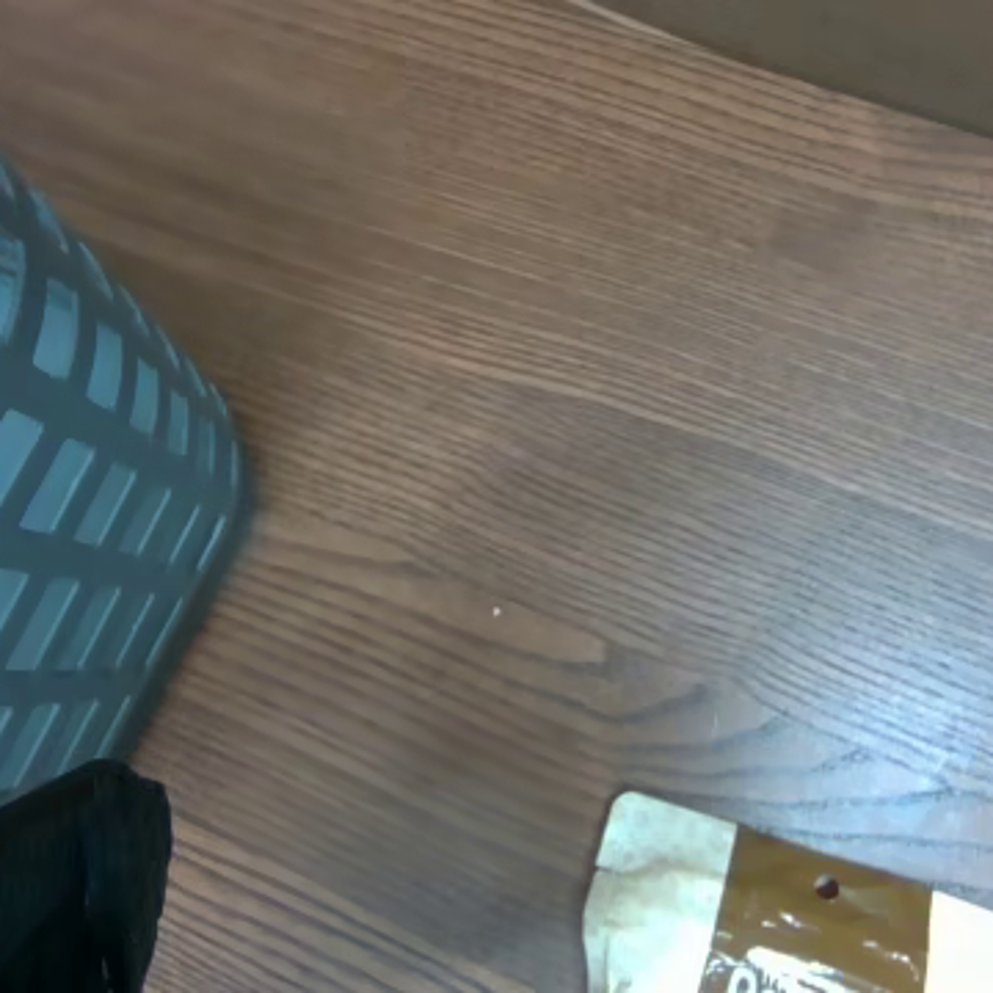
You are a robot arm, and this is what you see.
Operator: Do you know how far the fingertips are from the Pantree snack bag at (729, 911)?
A) 22.9 centimetres B) 107.7 centimetres C) 10.6 centimetres D) 49.7 centimetres
Robot: A
